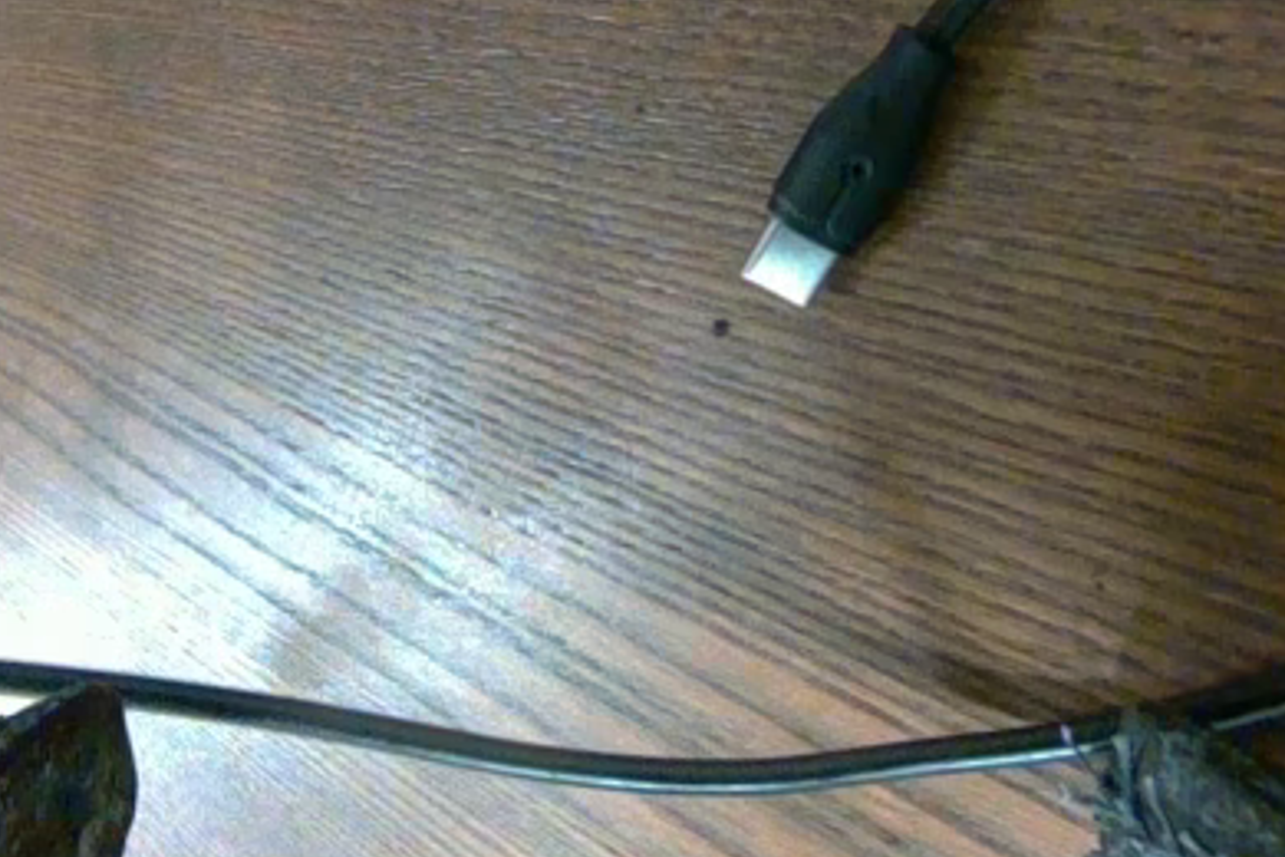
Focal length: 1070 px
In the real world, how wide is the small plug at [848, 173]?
0.4 in
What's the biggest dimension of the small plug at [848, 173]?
1.1 in
